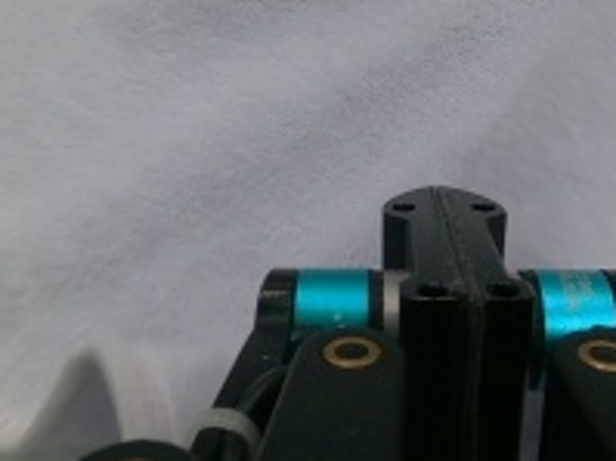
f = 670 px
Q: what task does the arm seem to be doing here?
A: possibly handling or folding a cloth
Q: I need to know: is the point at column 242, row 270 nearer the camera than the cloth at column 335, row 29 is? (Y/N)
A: Y
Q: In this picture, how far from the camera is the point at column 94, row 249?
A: approximately 5.9 inches
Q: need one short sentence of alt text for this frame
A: A closed black gripper with shiny teal parts in front of a pale, soft fabric.
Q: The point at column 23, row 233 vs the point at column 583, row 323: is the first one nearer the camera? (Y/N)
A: N
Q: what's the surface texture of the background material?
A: soft and fuzzy, like towelling
